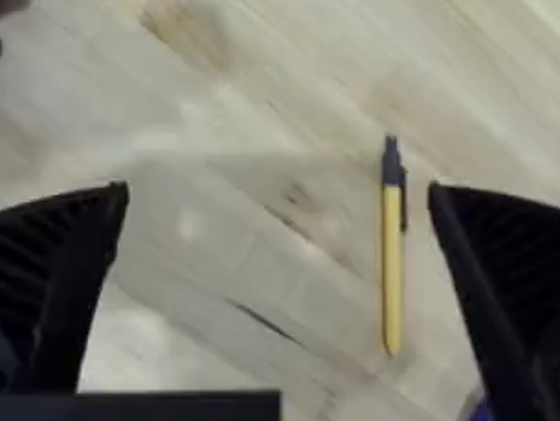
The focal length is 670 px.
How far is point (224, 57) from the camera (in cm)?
42.3
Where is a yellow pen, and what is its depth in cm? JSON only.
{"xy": [392, 267], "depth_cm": 44.3}
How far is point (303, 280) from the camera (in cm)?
43.6
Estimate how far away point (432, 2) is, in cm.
45.9
